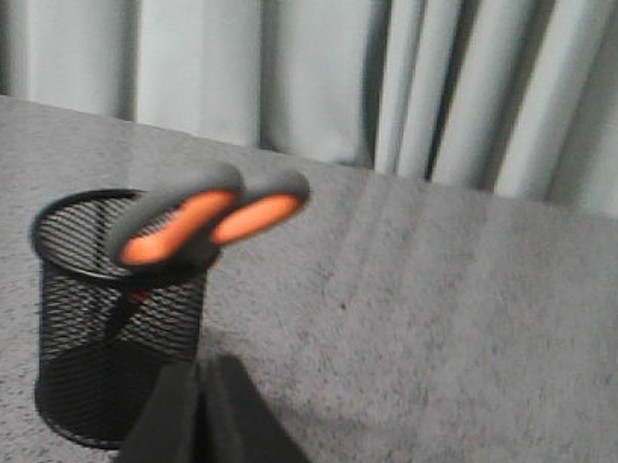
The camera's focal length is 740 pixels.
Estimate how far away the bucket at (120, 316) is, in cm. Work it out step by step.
Physical size ≈ 7.5 cm
Edges: (40, 320), (202, 315)
Size in pixels = √((202 − 40)² + (320 − 315)²) = 162 px
Depth = focal length × physical size ÷ size in pixels = 740 × 7.5 ÷ 162 = 34.3 cm
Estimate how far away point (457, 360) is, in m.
0.447
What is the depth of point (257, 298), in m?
0.487
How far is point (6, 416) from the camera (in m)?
0.363
